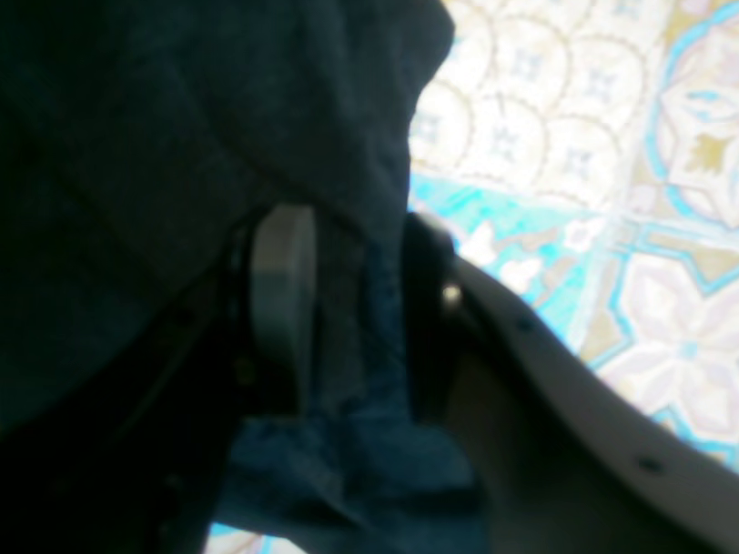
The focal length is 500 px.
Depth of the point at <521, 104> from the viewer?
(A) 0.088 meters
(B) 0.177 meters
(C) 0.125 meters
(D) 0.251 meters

B

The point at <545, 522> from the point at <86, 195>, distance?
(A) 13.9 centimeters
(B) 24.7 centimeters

A

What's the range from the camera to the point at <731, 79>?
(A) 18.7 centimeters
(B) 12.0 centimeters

A

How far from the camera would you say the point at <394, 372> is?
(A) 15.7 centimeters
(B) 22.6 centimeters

A

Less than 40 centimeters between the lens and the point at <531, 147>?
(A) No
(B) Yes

B

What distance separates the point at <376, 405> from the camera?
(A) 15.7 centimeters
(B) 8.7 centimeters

A

